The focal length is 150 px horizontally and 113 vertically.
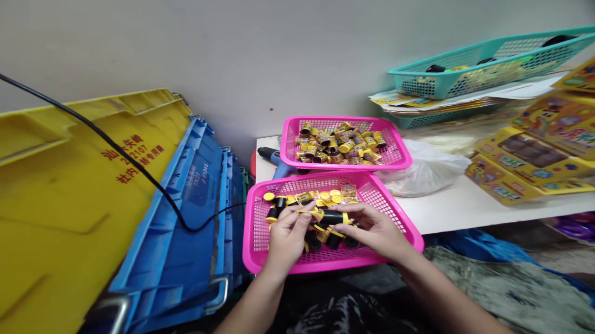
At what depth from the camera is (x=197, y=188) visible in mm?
425

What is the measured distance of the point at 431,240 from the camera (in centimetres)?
50.3

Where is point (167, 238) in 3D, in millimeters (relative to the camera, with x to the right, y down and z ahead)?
(-224, 169, 263)

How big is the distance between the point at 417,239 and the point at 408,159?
25.2 centimetres

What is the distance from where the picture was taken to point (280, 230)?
226 mm

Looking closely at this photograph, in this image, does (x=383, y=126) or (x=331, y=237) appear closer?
(x=331, y=237)

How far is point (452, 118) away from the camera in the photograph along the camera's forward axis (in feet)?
1.552

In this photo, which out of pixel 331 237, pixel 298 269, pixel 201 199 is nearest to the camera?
pixel 298 269

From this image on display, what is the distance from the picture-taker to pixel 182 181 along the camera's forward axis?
0.348 meters

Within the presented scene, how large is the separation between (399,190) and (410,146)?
0.594ft

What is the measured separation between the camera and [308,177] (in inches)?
16.67

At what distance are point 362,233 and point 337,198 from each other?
237mm

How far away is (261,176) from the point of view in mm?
609

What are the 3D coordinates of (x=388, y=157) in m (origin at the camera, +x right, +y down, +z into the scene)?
(0.298, -0.042, 0.459)

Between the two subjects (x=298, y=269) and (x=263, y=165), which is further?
(x=263, y=165)

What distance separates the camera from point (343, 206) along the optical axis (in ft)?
0.756

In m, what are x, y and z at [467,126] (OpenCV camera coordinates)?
(0.510, -0.159, 0.430)

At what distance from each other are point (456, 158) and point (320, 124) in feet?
1.270

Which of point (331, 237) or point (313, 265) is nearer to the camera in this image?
point (313, 265)

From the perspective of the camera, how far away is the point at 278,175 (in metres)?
0.522

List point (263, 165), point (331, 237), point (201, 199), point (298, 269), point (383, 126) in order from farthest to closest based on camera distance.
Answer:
point (263, 165)
point (383, 126)
point (201, 199)
point (331, 237)
point (298, 269)

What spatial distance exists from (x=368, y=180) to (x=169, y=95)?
24.92 inches

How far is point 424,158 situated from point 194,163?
65.5 centimetres
